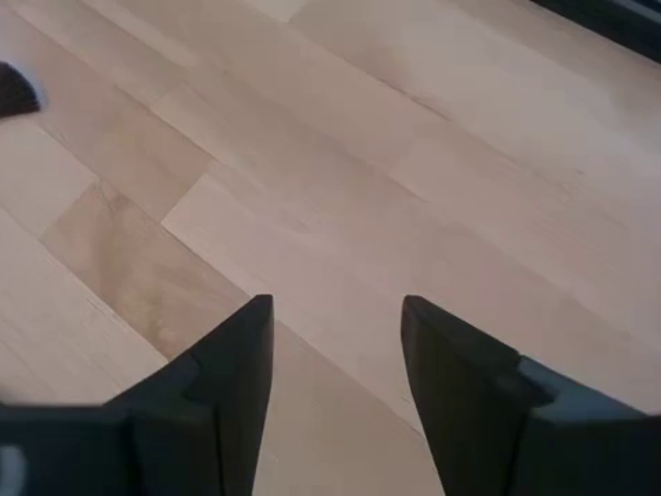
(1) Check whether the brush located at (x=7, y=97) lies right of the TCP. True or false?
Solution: False
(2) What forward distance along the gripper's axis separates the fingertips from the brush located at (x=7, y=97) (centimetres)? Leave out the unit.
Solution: 18.8
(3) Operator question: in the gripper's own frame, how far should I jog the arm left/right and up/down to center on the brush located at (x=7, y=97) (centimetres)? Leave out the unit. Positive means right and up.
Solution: -18.6, 4.8
